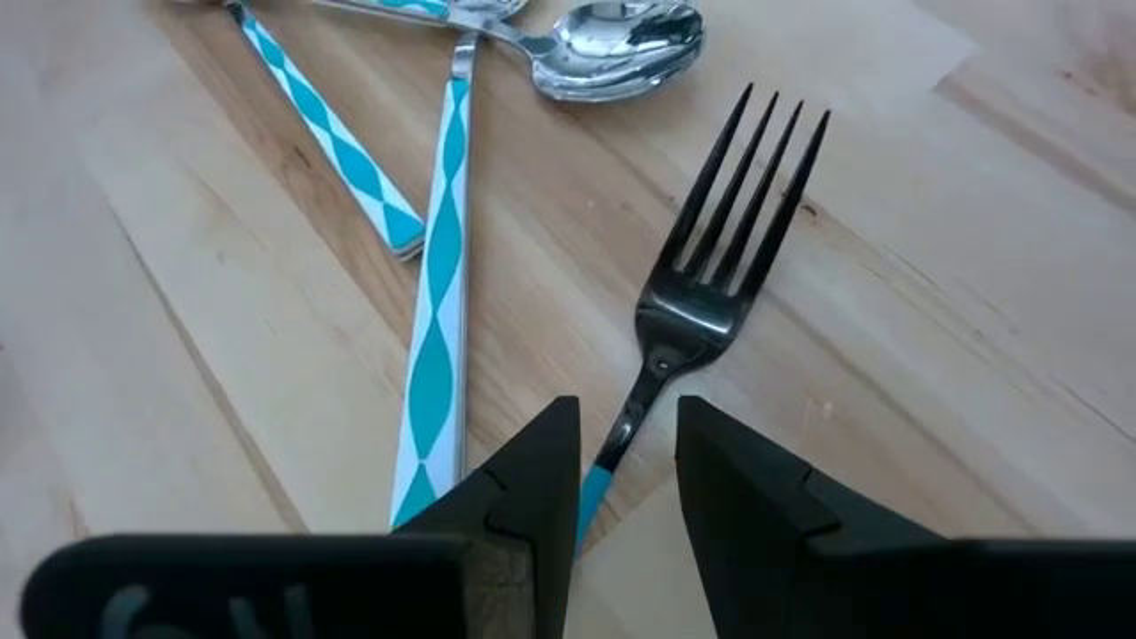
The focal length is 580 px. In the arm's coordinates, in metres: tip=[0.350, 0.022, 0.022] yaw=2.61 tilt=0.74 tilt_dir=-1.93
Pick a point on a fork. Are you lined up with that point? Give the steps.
Fork: at (687, 322)
Going straight down, the gripper lands at: (640, 439)
Gap right in the picture: about 0.013 m
Gap up in the picture: about 0.026 m
Picture right, in the arm's axes = (cos(yaw), sin(yaw)) = (cos(2.61), sin(2.61)) = (-0.862, 0.507)
Picture up, in the arm's axes = (-sin(yaw), cos(yaw)) = (-0.507, -0.862)
Move = gap right * picture right + gap up * picture up = 0.013 * (-0.862, 0.507) + 0.026 * (-0.507, -0.862) = (-0.024, -0.016) m
Target = tip + move = (0.350, 0.022) + (-0.024, -0.016) = (0.326, 0.006) m
Length of the move = sqrt((-0.024)^2 + (-0.016)^2) = 0.029 m
Lined up (within 0.02 m)? 0.029 >= 0.02, so no
